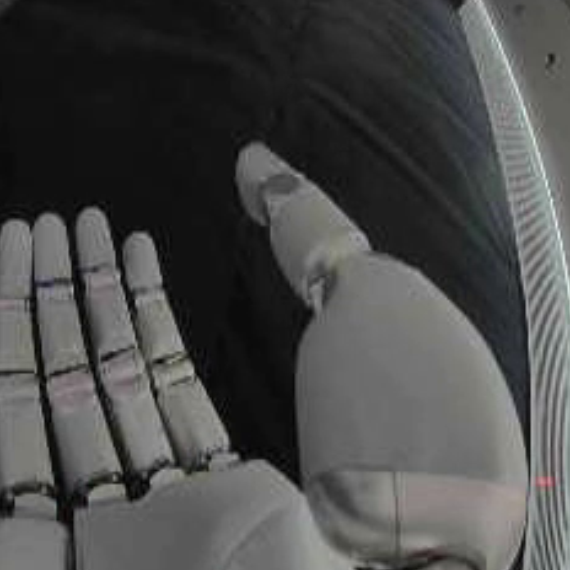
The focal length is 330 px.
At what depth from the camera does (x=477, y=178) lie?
1.42m

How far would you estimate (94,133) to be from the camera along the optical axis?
0.55m

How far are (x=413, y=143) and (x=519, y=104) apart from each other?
112.4 centimetres

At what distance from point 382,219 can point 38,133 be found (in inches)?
34.93

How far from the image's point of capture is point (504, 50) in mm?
1749

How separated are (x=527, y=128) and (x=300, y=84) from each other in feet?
5.00

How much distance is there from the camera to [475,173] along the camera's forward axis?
1422 millimetres

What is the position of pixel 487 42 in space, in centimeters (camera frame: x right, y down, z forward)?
(147.3, -133.1, 188.1)

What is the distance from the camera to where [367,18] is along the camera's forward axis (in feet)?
4.07

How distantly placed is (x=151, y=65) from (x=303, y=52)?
0.51 meters

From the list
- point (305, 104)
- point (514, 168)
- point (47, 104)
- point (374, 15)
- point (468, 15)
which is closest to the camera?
point (47, 104)

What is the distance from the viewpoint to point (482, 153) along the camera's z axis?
1.54 m

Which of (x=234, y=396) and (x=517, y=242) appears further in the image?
(x=517, y=242)

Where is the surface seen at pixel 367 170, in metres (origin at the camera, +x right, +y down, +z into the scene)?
(0.253, -0.275, 0.972)

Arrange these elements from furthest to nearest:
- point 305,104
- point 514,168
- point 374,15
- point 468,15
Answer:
point 468,15
point 514,168
point 374,15
point 305,104

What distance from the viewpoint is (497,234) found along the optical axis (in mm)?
1401

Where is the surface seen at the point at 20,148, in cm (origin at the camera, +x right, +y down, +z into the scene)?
(-47.8, -20.1, 46.0)

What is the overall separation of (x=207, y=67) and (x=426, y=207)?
80.7 cm

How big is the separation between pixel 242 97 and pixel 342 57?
0.49 m

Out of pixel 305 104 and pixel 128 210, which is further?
pixel 305 104

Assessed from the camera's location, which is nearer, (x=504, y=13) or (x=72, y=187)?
(x=72, y=187)

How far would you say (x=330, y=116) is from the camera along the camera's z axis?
94.2 cm

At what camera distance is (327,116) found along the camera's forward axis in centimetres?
93.6
